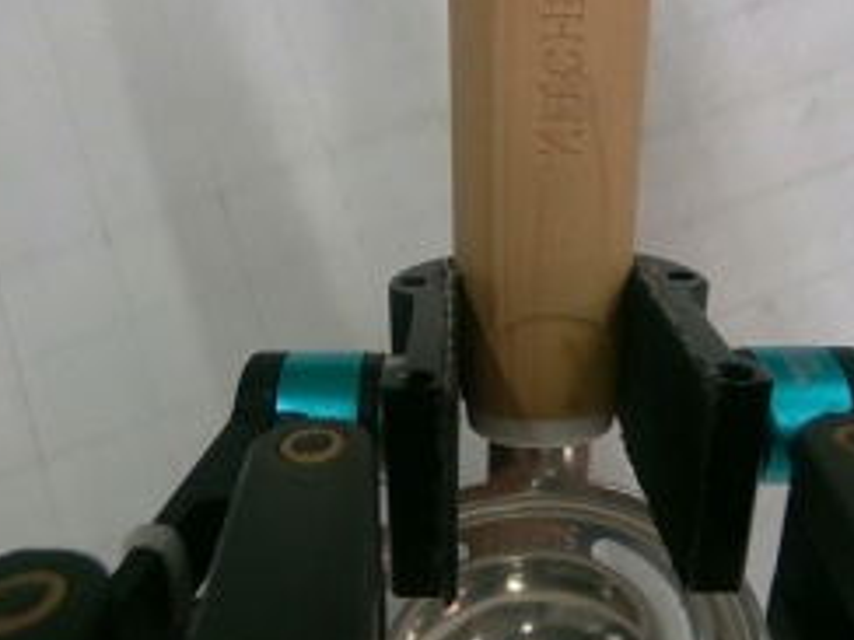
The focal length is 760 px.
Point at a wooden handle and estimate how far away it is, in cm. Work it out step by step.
Position in the image: (551, 120)
Opposite edges: (453, 160), (638, 160)
Apparent size = 638 - 453 = 185 px
True size ~ 2.3 cm
Distance from the camera = focal length * true size / apparent size = 760 * 2.3 / 185 = 9.4 cm
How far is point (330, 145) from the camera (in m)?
0.16
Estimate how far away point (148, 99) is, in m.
0.16
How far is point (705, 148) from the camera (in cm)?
15.6
